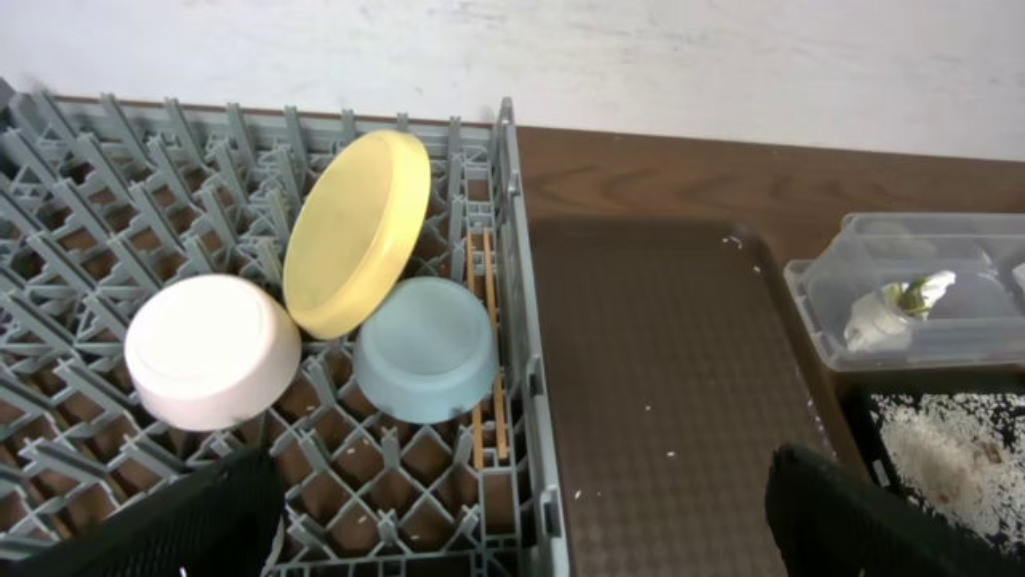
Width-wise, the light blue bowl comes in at 104 millimeters.
